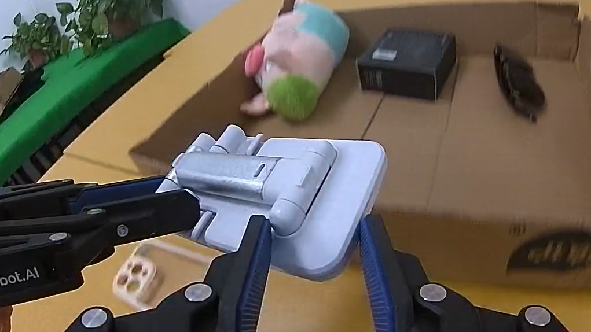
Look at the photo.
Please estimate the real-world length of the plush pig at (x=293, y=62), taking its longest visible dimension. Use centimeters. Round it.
approx. 17 centimeters
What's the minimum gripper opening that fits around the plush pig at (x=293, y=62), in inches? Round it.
approx. 4 inches
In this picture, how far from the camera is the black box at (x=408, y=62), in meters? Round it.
approx. 0.39 meters
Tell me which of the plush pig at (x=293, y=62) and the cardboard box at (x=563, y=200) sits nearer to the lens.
the cardboard box
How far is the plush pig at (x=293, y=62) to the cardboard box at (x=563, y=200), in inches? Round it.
approx. 12 inches
